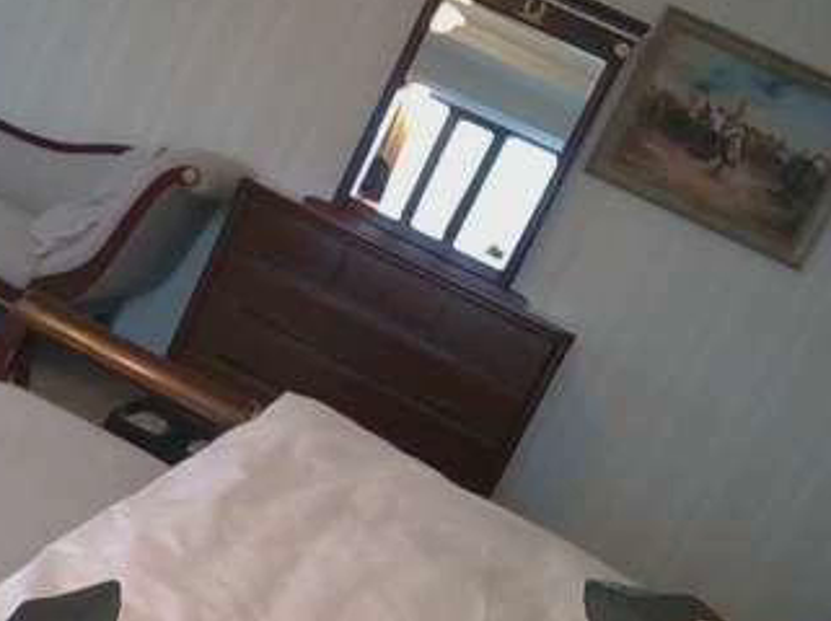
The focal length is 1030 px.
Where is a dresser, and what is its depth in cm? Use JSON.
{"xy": [314, 304], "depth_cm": 325.5}
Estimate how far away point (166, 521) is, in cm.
109.8
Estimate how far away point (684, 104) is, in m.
3.430
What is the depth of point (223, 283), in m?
3.295
